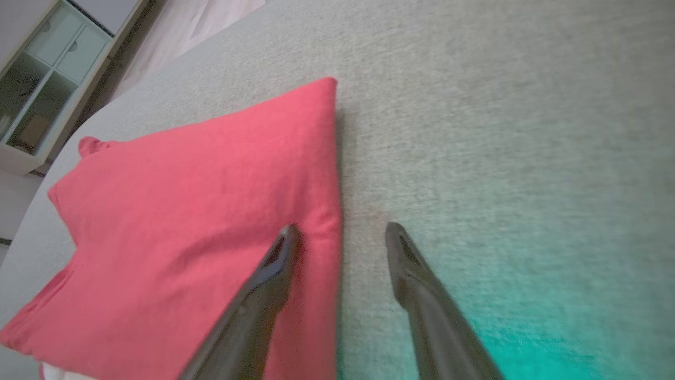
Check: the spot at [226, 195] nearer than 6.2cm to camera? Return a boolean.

false

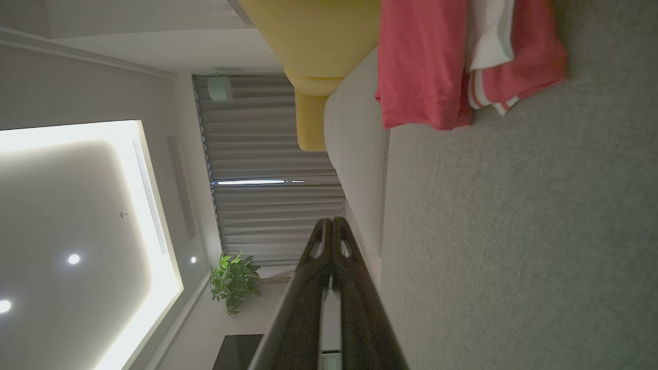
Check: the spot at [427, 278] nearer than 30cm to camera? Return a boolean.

true

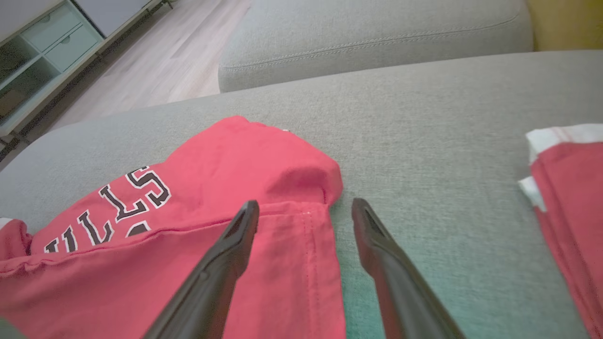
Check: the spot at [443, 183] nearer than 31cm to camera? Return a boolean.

true

